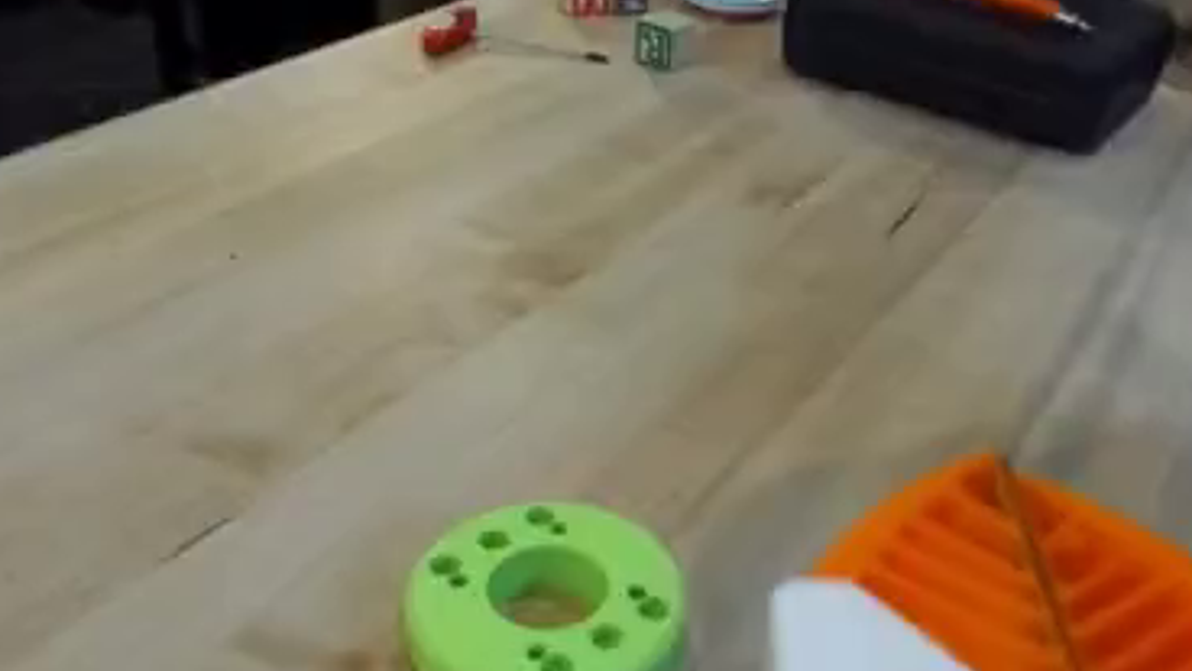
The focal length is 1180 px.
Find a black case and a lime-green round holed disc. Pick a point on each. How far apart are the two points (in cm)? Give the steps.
Black case: pixel (1041, 82), depth ≈ 74.1 cm
Lime-green round holed disc: pixel (545, 588), depth ≈ 39.8 cm
Difference across the image ≈ 38.0 cm
Depth difference = 74.1 - 39.8 = 34.3 cm
Straight-line distance = sqrt(difference across the image^2 + depth difference^2) = sqrt(38.0^2 + 34.3^2) = 51.2 cm
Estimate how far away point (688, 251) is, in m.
0.61
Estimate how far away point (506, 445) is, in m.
0.47
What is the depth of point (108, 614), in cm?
38.0
